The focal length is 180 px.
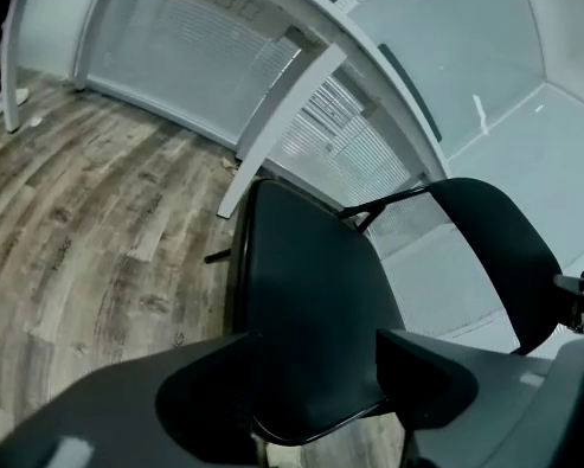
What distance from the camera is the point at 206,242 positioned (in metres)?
0.63

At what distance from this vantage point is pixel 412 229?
1.18 m

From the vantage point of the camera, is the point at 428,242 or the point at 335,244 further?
the point at 428,242

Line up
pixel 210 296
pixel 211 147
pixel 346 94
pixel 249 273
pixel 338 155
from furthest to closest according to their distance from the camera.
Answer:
pixel 338 155 > pixel 211 147 > pixel 346 94 > pixel 210 296 > pixel 249 273

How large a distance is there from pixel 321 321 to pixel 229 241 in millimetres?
571

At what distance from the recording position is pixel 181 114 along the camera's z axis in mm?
866

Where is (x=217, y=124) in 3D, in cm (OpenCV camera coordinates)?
(-44.8, -63.7, 95.0)

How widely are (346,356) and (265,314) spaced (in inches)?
3.69

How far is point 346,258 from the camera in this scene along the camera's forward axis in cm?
33.7

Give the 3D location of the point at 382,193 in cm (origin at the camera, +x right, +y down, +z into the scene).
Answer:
(77.8, -36.6, 142.5)

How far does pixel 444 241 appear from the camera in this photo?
95.1 cm

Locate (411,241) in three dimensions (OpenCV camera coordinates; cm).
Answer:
(89.0, 4.3, 115.2)

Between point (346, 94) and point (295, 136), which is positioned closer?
point (346, 94)

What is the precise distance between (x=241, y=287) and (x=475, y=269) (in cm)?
128.2

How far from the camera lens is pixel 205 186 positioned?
2.540 feet

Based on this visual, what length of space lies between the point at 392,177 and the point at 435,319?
1.10 metres

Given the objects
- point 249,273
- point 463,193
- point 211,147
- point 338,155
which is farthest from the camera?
point 338,155

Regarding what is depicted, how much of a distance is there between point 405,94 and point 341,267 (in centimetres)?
50.3

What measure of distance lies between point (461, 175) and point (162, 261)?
179.6cm

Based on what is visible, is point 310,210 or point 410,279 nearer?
point 310,210

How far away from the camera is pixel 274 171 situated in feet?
4.01

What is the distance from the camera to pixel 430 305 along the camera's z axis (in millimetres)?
893

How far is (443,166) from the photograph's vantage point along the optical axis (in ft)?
1.73
